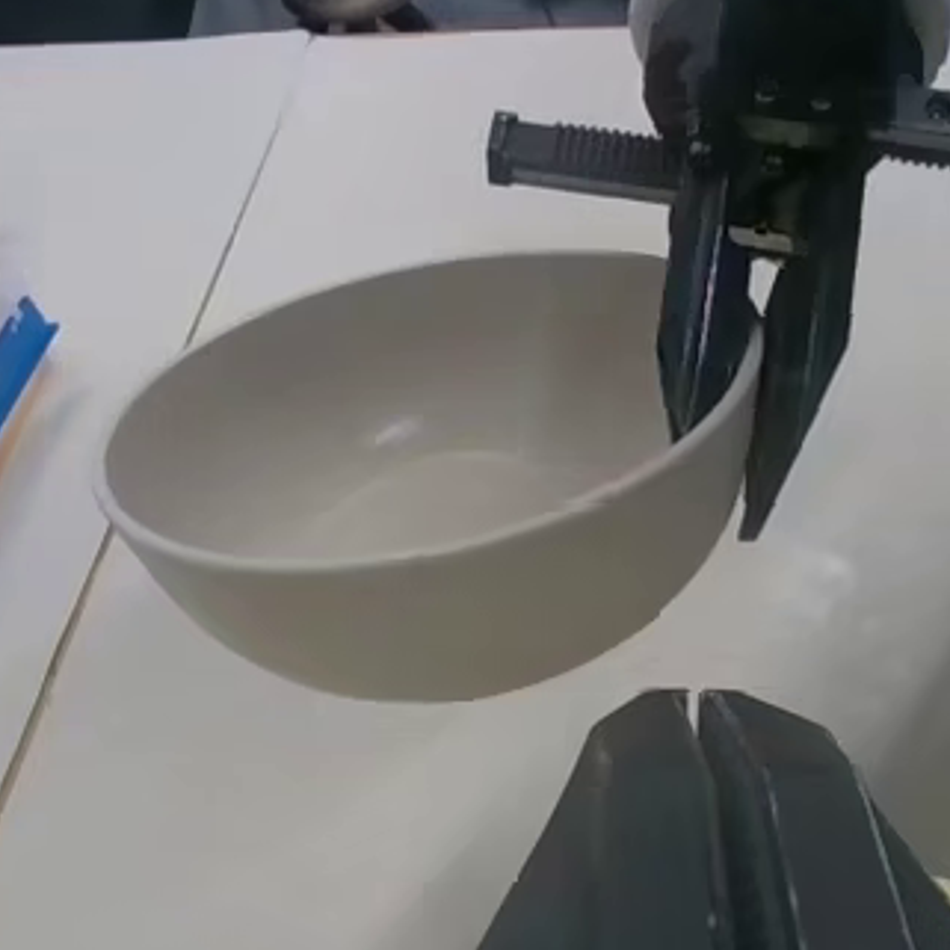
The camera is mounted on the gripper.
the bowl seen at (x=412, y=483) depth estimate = 278 mm
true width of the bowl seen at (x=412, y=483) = 119 mm
